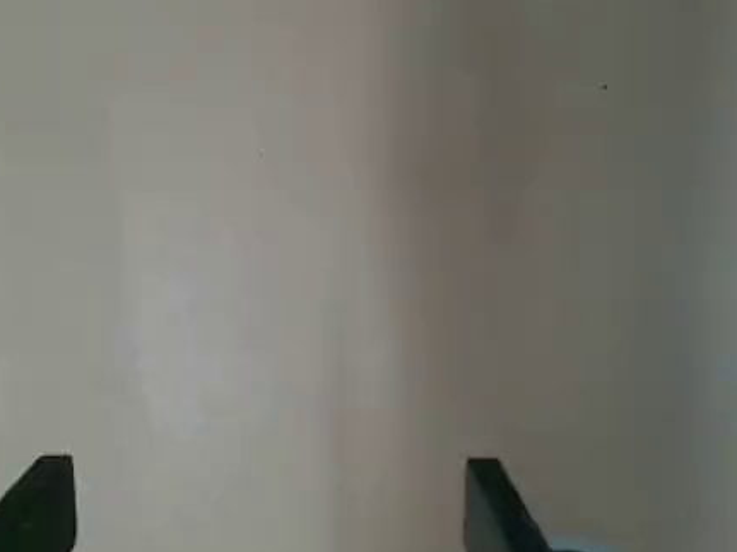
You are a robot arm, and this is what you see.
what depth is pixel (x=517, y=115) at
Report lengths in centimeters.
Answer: Roughly 57.6 cm
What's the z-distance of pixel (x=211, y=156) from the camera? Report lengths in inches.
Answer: Roughly 22.1 in
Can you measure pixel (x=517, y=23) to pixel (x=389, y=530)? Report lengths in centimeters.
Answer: Roughly 46.6 cm
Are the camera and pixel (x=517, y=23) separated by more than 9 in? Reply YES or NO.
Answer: YES
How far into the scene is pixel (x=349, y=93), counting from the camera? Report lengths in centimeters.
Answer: Roughly 56.2 cm
